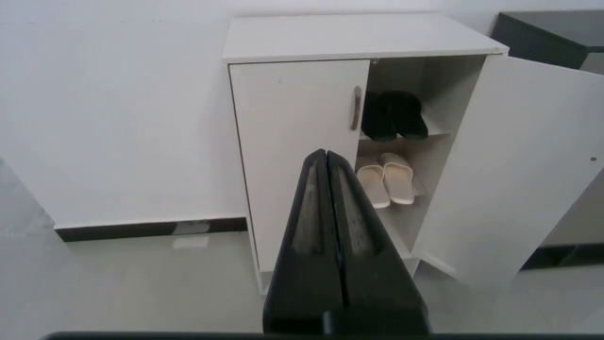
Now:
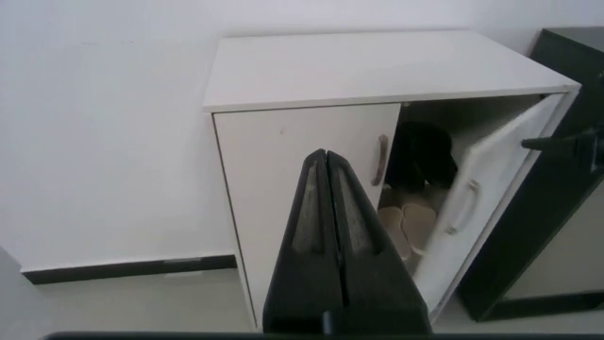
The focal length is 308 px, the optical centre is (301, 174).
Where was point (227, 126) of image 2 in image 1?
[240, 75]
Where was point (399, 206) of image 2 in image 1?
[381, 164]
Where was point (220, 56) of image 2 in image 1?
[233, 29]
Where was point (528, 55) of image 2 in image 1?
[488, 34]
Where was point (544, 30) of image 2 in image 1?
[500, 14]
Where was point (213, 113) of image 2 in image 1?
[229, 64]
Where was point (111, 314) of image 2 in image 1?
[132, 267]
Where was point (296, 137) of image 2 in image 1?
[292, 86]
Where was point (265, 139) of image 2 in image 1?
[268, 87]
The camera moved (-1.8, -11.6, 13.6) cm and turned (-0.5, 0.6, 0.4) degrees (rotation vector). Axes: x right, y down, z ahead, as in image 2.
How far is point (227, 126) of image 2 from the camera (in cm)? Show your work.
Same point in image 1: (240, 75)
Lens distortion: small
With the camera's turn undone = (240, 75) rotated by (0.5, -0.6, -0.4) degrees = (236, 72)
Parallax in y = 72 − 126 = -54 px
Pixels from centre = 72 − 174 = -102 px
Depth = (focal length × move down − pixels from centre × move ahead) ÷ parallax = (308 × (-11.6) − (-102) × 13.6) ÷ (-54) = (-3572.8 − (-1387.2)) ÷ (-54) = -2185.6 ÷ (-54) = 40.5 cm
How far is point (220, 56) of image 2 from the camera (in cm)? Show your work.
Same point in image 1: (233, 29)
Lens distortion: small
With the camera's turn undone = (233, 29) rotated by (0.5, -0.6, -0.4) degrees = (228, 26)
Parallax in y = 26 − 56 = -30 px
Pixels from centre = 26 − 174 = -148 px
Depth = (focal length × move down − pixels from centre × move ahead) ÷ parallax = (308 × (-11.6) − (-148) × 13.6) ÷ (-30) = (-3572.8 − (-2012.8)) ÷ (-30) = -1560 ÷ (-30) = 52.0 cm
